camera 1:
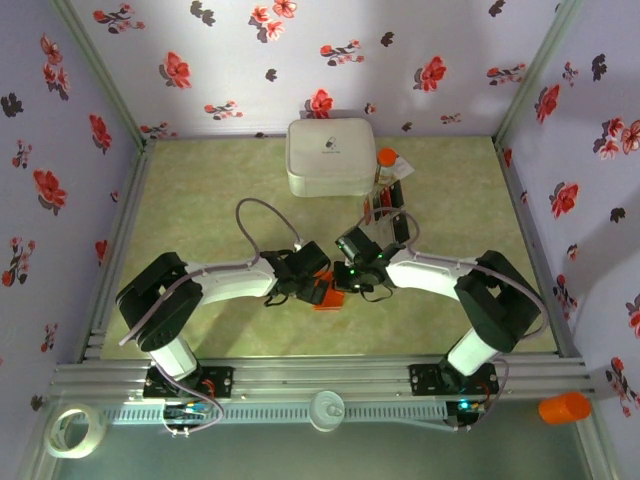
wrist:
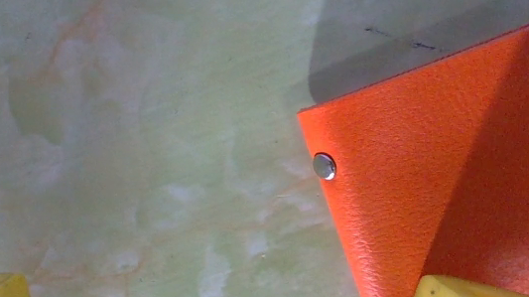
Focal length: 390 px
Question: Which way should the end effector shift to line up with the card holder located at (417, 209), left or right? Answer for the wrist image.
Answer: Right

